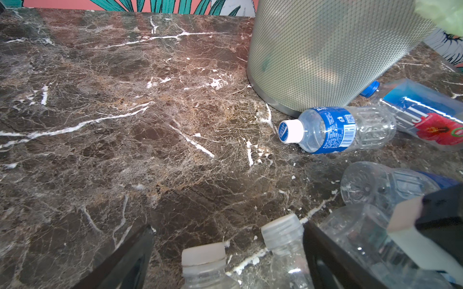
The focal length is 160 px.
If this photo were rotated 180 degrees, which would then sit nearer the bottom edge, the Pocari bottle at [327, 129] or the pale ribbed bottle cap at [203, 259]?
the Pocari bottle

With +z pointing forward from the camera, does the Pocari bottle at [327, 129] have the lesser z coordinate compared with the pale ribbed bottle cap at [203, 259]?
no

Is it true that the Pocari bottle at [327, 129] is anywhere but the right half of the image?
no

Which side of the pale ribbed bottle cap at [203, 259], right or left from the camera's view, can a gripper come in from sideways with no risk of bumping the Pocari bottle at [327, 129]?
left

